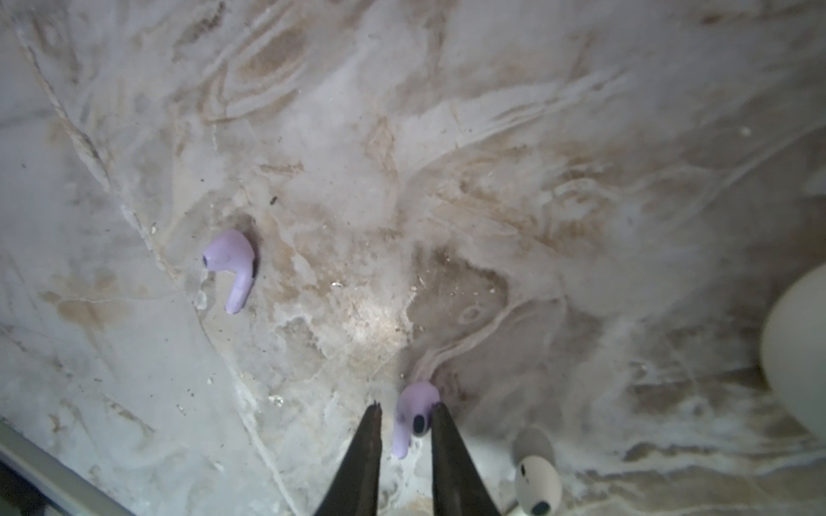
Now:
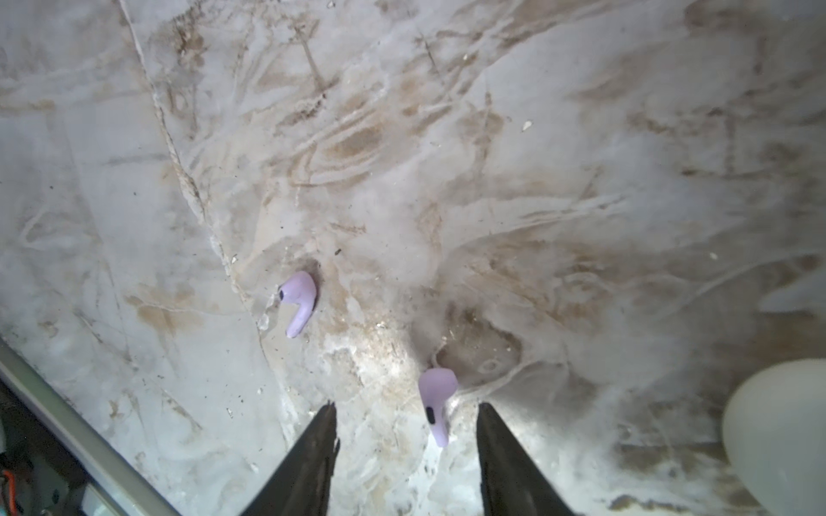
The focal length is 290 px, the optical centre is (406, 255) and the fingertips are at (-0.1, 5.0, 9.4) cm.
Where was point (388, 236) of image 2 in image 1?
[331, 170]
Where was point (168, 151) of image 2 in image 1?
[51, 104]
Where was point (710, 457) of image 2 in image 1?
[743, 387]
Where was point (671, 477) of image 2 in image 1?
[696, 416]
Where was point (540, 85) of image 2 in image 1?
out of view
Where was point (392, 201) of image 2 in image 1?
[331, 123]
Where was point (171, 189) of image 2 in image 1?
[63, 153]
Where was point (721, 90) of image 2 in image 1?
out of view
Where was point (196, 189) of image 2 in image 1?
[93, 148]
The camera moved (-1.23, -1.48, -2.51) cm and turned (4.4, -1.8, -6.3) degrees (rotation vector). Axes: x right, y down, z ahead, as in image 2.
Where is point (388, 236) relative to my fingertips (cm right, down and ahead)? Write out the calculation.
In image 1: (331, 170)
Lens distortion: small
With the camera's turn undone = (331, 170) rotated by (-4.4, 1.8, 6.3) degrees = (350, 187)
Shift in y = 187 - 236 = -49 px
Pixels from centre = 187 - 255 = -68 px
Depth = (focal length * move down - pixels from centre * move ahead) / shift = (290 * (-1.48) - (-68) * (-2.51)) / (-49) = (-429.2 - 170.68) / (-49) = -599.88 / (-49) = 12.2 cm
Right of the camera = (x - centre x) * depth / focal length = (388 - 406) * 12.2 / 290 = -0.8 cm
Down from the camera = (y - centre y) * depth / focal length = (236 - 255) * 12.2 / 290 = -0.8 cm
From the fingertips = (right, down, depth) - fingertips = (-0.8, -0.8, 12.2) - (-0.1, 5.0, 9.4) = (-0.7, -5.8, 2.8) cm
If I closed now, would that point be between the fingertips? no
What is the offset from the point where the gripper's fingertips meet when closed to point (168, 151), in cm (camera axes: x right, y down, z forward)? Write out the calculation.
In image 1: (51, 104)
Lens distortion: small
With the camera's turn undone = (51, 104) rotated by (-4.4, 1.8, 6.3) degrees = (102, 102)
Shift in x = 102 - 168 = -66 px
Pixels from centre = 102 - 406 = -304 px
Depth = (focal length * move right - pixels from centre * move ahead) / shift = (290 * (-1.23) - (-304) * (-2.51)) / (-66) = (-356.7 - 763.04) / (-66) = -1119.74 / (-66) = 17.0 cm
Right of the camera: about -14.0 cm
Down from the camera: about -5.7 cm
From the fingertips = (right, down, depth) - fingertips = (-14.0, -5.7, 17.0) - (-0.1, 5.0, 9.4) = (-13.9, -10.7, 7.6) cm
If I closed now, would that point be between the fingertips? no
